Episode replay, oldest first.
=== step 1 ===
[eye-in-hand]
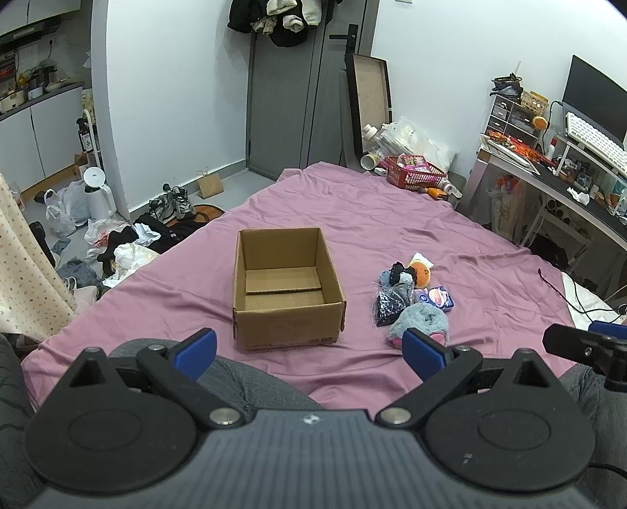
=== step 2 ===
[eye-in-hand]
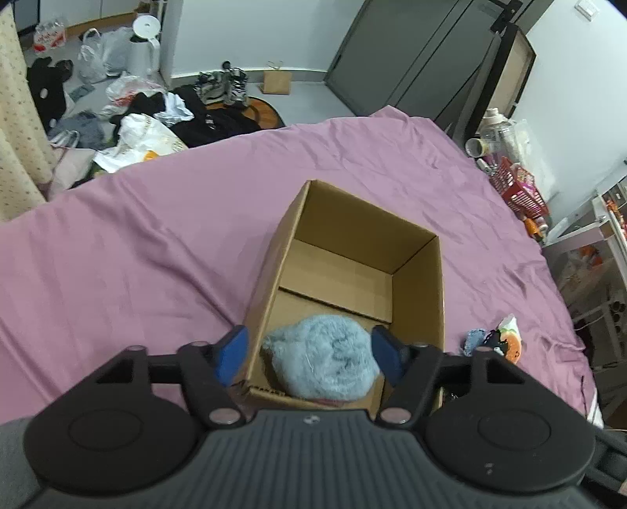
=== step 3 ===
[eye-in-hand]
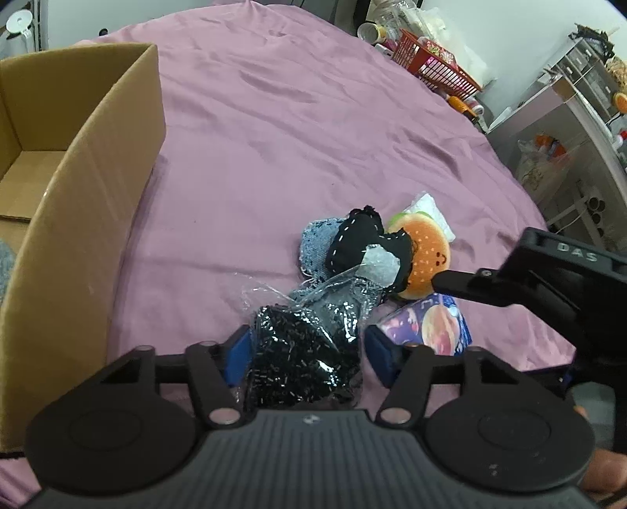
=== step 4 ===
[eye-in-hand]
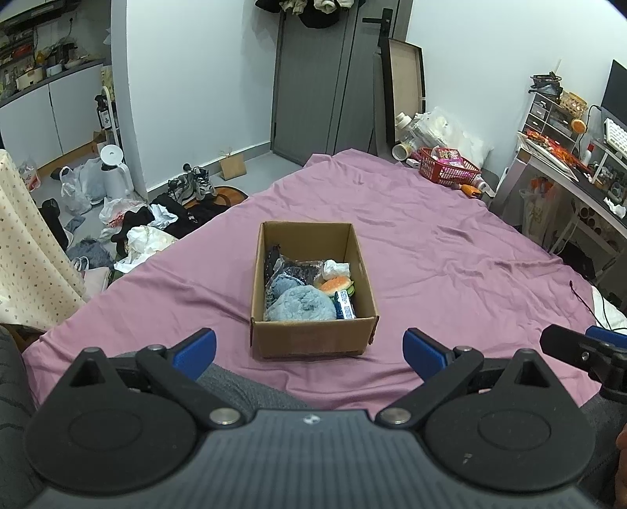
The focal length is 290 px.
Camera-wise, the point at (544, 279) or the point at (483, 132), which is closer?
point at (544, 279)

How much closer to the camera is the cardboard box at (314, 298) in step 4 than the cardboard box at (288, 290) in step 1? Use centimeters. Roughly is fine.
14

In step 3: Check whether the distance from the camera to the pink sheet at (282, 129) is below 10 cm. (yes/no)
No.

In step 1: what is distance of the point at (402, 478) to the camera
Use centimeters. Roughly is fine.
4

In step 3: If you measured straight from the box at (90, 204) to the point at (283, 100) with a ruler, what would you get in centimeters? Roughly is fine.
23

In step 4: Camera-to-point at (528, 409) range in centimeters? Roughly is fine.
5

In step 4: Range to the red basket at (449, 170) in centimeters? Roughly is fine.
81

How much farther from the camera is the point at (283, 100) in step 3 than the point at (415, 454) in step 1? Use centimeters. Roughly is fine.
22

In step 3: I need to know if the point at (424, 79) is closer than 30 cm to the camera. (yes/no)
No.

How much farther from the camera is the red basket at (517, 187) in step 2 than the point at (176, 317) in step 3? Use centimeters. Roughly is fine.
44

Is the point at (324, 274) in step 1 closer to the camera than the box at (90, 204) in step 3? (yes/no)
No.

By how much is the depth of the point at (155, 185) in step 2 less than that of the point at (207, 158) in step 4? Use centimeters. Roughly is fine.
121

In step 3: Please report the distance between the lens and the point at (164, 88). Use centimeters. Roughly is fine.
22

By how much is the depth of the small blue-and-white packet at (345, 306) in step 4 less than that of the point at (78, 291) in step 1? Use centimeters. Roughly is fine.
49

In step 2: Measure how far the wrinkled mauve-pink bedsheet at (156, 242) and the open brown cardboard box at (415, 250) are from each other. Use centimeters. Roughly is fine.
28

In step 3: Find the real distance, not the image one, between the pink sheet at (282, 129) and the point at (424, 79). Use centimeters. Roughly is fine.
42

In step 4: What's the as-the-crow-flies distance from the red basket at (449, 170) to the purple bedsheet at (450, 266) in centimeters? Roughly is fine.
42

